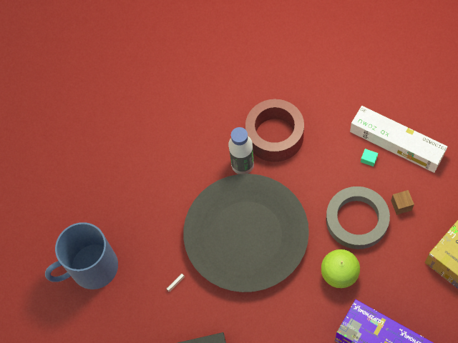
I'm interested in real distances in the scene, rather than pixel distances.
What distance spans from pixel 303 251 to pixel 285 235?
2.01 inches

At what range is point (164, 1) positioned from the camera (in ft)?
5.727

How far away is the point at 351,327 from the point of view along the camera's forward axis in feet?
4.488

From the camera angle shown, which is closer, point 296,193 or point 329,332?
point 329,332

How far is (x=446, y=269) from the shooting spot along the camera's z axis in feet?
4.672

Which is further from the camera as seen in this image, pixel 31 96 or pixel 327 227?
pixel 31 96

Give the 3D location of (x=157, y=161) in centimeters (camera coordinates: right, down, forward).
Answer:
(-13.9, -1.9, 159.2)

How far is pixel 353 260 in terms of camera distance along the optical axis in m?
1.425

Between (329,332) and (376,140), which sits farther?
(376,140)

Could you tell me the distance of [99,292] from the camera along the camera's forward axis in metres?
1.491

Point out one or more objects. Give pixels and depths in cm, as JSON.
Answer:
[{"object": "cube", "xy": [402, 202], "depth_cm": 149.2}]

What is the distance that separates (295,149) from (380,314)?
0.362m

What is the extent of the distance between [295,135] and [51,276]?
51.7cm

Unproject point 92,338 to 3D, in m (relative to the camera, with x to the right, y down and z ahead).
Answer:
(-0.243, 0.298, 1.457)

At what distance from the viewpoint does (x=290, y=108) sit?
5.139 ft

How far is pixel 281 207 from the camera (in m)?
1.525

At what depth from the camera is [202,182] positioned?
1.567 meters

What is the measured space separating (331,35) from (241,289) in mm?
576
